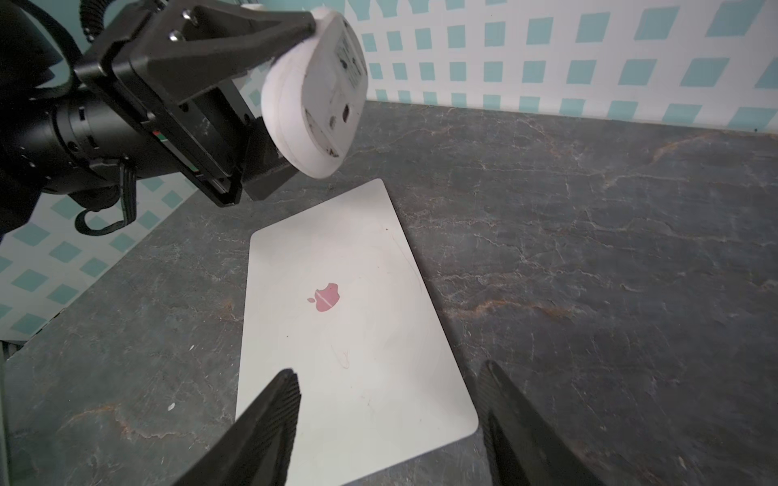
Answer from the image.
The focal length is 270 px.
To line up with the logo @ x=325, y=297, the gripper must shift left.
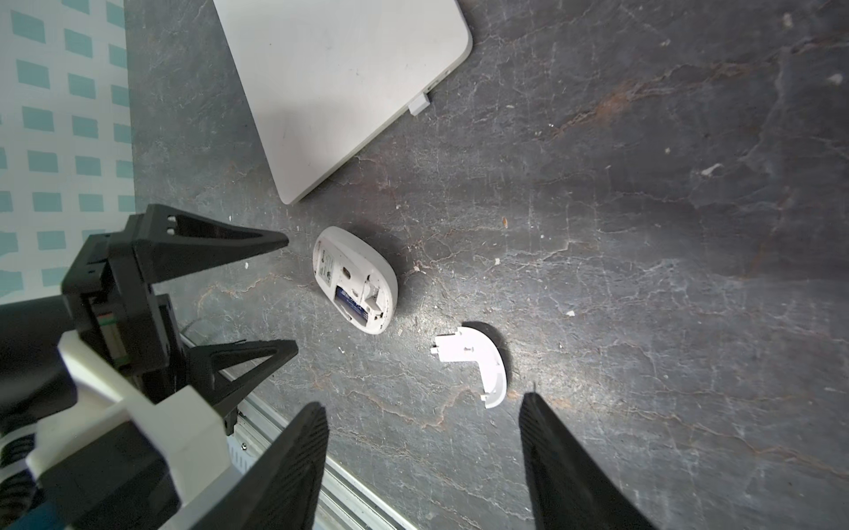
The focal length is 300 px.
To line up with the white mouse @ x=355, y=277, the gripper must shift left.
